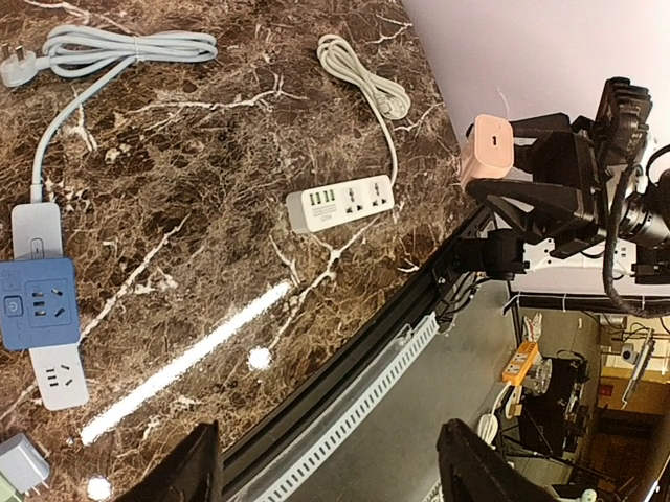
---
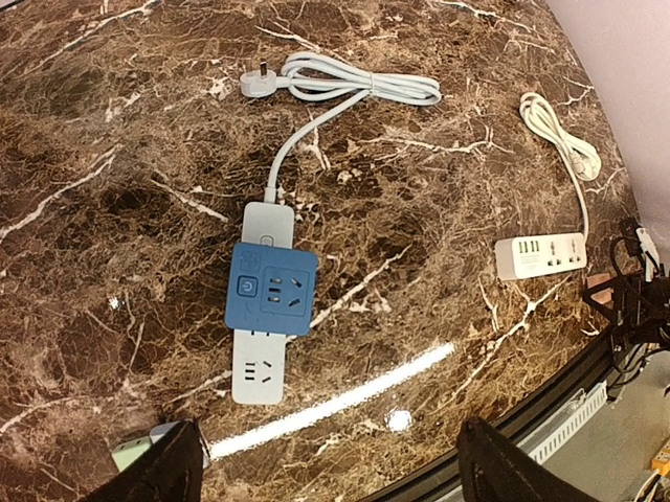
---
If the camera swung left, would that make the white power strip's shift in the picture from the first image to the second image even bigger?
yes
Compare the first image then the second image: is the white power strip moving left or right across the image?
right
